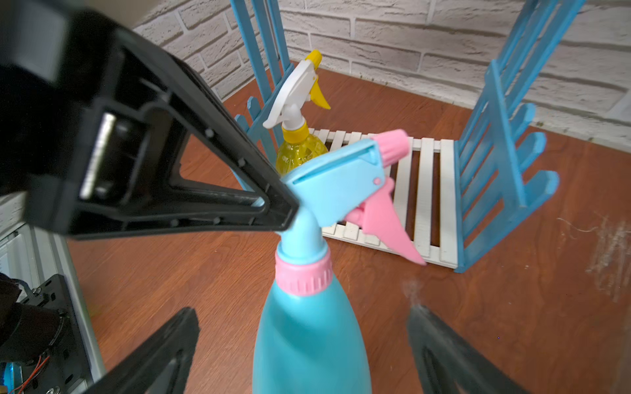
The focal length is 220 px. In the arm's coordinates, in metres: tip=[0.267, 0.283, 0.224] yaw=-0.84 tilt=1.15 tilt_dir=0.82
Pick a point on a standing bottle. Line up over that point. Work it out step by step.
Standing bottle: pixel (309, 340)
Going straight down, the gripper lands at: (314, 331)
Offset right in the image ≈ -0.003 m
Offset up in the image ≈ -0.003 m
Image right, in the arm's axes = (cos(yaw), sin(yaw)) = (cos(-0.84), sin(-0.84)) = (0.667, -0.745)
Image up, in the arm's axes = (-sin(yaw), cos(yaw)) = (0.745, 0.667)
Move = offset right * image right + offset up * image up = -0.003 * (0.667, -0.745) + (-0.003) * (0.745, 0.667) = (-0.004, 0.000) m
Goal = tip + move = (0.267, 0.283) + (-0.004, 0.000) = (0.263, 0.283) m
Length of the move = sqrt((-0.004)^2 + 0.000^2) = 0.004 m
Lined up already (within 0.02 m)? 0.004 < 0.02, so yes
